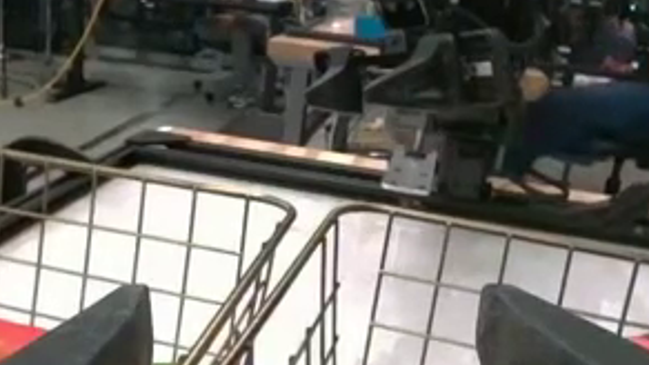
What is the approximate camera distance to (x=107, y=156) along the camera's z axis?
0.774 metres

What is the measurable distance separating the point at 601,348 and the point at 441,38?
0.514 meters

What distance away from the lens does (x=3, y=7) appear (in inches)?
181.93

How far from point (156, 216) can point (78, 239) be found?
89mm

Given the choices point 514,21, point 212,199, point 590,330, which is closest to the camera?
point 590,330

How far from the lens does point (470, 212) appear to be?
769mm

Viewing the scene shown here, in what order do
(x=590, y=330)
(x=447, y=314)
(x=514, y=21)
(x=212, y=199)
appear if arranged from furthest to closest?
(x=212, y=199), (x=514, y=21), (x=447, y=314), (x=590, y=330)

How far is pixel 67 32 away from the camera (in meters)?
4.716

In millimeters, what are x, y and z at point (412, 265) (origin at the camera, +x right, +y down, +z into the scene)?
(75, 73, 641)

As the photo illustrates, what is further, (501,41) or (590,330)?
(501,41)

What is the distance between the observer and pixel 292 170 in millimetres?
831

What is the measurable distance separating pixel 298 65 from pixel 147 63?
3511 millimetres

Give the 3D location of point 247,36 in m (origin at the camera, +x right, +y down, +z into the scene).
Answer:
(-0.500, -0.925, 4.575)

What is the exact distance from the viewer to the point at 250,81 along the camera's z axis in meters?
4.694

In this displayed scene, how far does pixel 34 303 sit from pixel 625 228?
0.568 metres

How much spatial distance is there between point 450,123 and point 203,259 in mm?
302

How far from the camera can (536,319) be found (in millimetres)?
93

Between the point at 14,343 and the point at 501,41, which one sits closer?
the point at 14,343

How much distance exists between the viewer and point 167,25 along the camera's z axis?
4934 mm

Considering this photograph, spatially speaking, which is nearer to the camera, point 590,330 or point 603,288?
point 590,330

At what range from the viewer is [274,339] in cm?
48.5

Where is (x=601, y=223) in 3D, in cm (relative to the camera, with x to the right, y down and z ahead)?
(27.2, 4.1, 74.7)

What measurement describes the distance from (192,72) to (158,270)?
15.862ft
